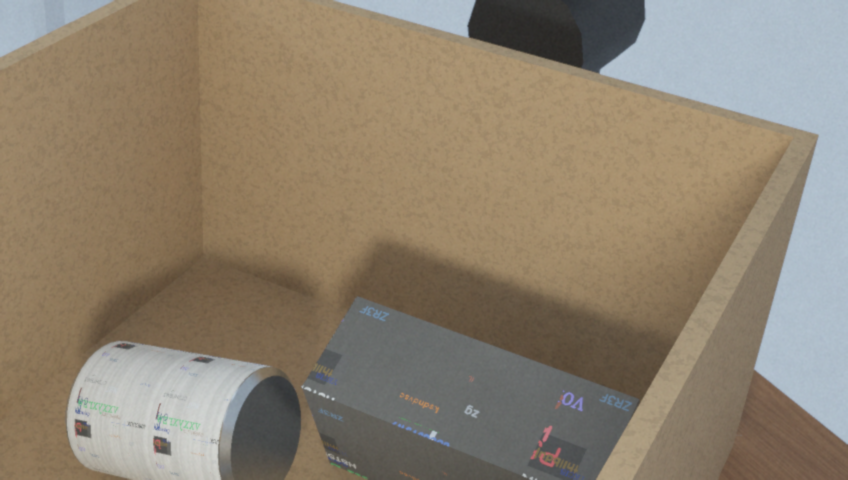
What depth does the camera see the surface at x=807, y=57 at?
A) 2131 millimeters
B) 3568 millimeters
B) 3568 millimeters
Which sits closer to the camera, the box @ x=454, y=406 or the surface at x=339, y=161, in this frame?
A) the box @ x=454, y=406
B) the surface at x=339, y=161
A) the box @ x=454, y=406
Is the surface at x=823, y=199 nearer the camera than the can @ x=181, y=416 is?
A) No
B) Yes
A) No
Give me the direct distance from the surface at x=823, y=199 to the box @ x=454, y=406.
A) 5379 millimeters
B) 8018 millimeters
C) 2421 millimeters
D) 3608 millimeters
C) 2421 millimeters
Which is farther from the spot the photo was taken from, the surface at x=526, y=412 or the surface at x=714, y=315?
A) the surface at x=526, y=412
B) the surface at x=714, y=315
A) the surface at x=526, y=412
